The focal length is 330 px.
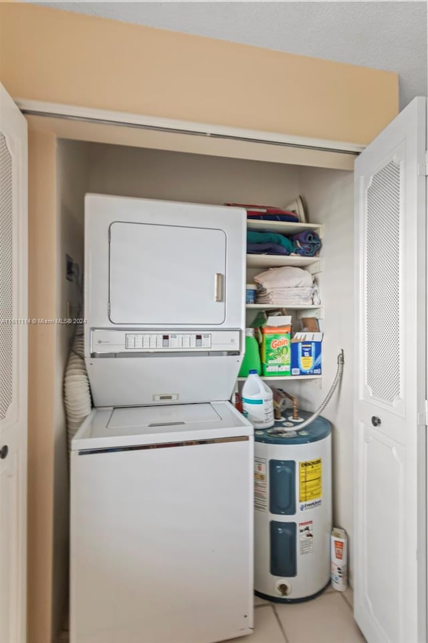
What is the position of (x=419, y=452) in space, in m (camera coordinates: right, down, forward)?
(0.75, 0.48, 1.18)

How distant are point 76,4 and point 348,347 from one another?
2.01m

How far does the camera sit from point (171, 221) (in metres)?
1.67

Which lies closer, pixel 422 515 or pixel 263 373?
pixel 422 515

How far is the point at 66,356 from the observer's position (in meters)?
1.72

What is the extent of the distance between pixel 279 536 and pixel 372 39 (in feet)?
7.98

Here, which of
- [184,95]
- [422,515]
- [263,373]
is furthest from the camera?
[263,373]

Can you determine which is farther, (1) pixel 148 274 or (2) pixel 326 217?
(2) pixel 326 217

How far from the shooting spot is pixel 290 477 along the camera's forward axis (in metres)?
1.78

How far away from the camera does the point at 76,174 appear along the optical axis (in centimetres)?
191

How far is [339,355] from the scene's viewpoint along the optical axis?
1.93m

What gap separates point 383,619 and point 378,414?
85cm

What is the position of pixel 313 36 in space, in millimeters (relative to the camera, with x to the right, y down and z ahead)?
(427, -1216, 1391)

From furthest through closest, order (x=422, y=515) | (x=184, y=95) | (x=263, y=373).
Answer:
(x=263, y=373), (x=184, y=95), (x=422, y=515)

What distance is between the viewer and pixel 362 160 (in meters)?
1.55

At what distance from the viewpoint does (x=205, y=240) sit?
172 cm

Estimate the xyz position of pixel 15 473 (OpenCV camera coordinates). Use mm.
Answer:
(-774, 589, 1267)

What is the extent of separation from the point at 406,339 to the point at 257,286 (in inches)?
45.1

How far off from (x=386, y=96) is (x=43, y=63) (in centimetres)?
155

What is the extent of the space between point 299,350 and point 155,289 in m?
1.06

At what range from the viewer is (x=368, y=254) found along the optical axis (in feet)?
4.92

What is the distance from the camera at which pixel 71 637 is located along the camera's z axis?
53.3 inches

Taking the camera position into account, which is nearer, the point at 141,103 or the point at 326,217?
the point at 141,103
